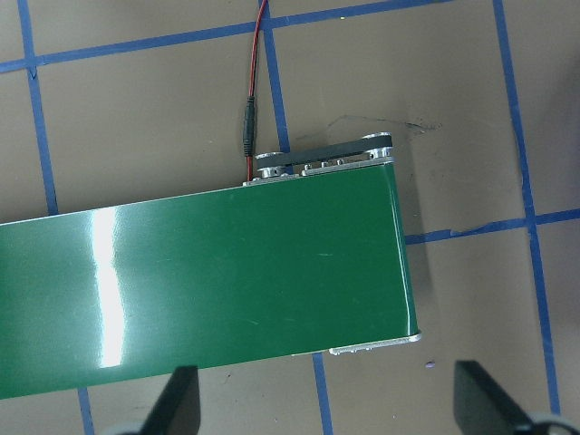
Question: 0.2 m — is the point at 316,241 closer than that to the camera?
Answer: no

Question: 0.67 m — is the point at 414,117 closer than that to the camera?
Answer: yes

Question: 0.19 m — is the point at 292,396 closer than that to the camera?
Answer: no

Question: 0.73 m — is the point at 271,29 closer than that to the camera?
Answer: yes

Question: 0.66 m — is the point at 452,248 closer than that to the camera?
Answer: yes

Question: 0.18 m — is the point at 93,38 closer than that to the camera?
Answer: no

